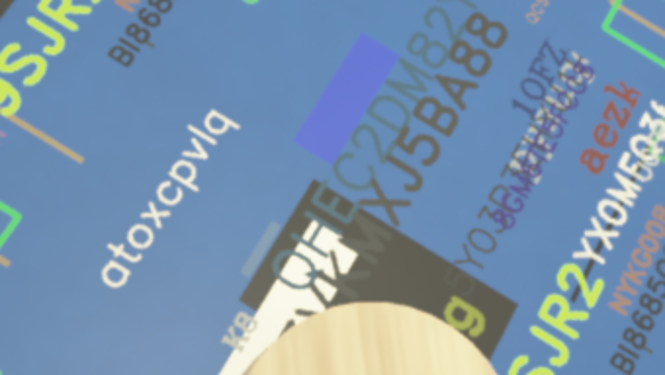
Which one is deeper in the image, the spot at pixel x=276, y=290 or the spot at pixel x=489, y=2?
I think the spot at pixel x=489, y=2.
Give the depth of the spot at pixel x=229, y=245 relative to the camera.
Roughly 8.6 inches from the viewpoint.
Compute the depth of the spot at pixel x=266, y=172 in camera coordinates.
Depth: 8.9 inches.
